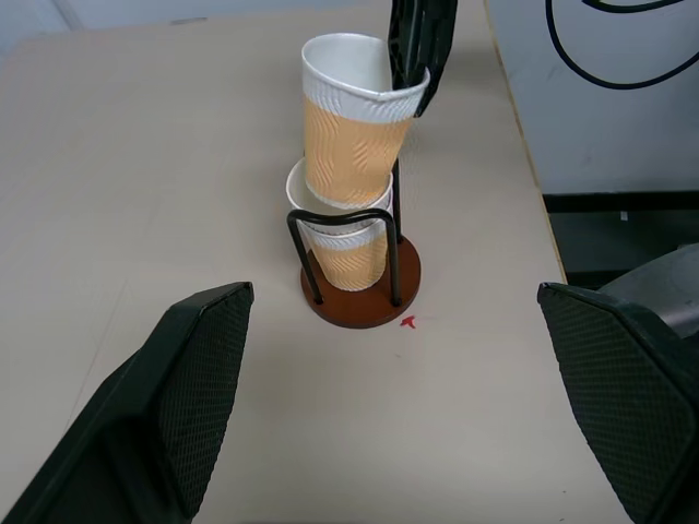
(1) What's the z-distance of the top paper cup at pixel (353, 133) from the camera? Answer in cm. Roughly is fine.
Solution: 23 cm.
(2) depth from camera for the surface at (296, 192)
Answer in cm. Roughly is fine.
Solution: 30 cm.
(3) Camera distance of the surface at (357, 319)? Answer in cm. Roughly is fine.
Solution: 34 cm.
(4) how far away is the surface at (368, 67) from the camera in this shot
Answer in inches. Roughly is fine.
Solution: 10 in.
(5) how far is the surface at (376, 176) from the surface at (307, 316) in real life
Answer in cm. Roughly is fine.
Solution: 15 cm.
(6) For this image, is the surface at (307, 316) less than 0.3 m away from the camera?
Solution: No.
